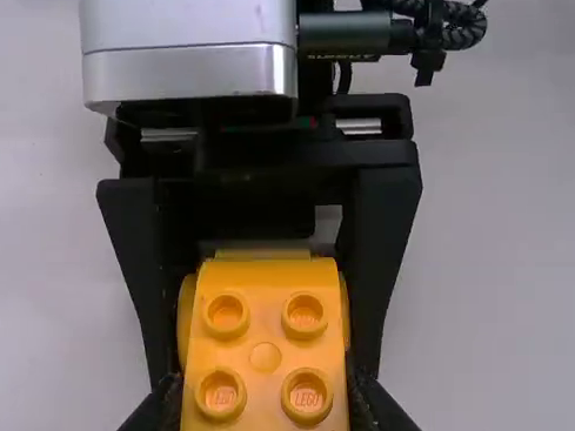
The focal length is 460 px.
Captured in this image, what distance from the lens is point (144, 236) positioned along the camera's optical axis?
138 millimetres

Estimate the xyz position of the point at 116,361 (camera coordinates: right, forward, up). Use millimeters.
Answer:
(-64, 167, -55)

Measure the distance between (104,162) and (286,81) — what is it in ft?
0.59

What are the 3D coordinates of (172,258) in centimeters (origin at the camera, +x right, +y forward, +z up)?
(-3.8, 14.7, -1.4)

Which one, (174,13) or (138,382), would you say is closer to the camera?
(174,13)

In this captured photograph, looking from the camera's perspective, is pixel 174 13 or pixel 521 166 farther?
pixel 521 166

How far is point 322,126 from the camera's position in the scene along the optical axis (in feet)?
0.47

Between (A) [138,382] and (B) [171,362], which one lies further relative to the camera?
(A) [138,382]

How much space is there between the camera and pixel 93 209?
0.22m

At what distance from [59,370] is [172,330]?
58mm

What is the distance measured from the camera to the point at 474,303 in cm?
18.9

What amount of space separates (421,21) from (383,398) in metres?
0.09

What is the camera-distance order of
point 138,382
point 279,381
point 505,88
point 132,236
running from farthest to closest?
point 505,88 > point 138,382 > point 132,236 > point 279,381

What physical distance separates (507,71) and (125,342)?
0.28 metres

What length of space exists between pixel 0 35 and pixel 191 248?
0.28 metres

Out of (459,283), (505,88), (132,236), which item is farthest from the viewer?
(505,88)

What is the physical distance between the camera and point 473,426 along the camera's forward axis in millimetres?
156

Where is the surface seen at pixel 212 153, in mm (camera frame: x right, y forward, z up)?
(-23, 141, 19)

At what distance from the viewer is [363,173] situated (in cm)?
13.9

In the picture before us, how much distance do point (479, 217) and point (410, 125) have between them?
0.09 m

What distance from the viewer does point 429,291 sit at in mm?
192

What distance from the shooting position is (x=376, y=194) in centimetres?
13.7

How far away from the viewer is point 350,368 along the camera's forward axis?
0.304ft
